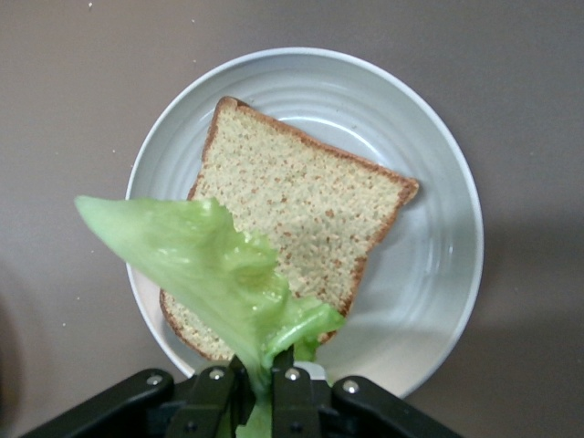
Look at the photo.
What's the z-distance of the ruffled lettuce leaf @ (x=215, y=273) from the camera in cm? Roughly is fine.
12 centimeters

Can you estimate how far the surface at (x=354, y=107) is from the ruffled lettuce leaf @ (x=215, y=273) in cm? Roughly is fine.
12 centimeters

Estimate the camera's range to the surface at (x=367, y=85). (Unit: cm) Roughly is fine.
18 centimeters

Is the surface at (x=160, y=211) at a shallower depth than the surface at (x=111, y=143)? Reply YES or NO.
YES

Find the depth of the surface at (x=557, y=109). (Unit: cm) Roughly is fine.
17 centimeters

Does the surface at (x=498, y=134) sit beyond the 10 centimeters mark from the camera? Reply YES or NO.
YES

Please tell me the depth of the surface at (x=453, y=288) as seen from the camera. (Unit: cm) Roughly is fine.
17 centimeters

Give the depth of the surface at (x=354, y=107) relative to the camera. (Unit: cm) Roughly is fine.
19 centimeters

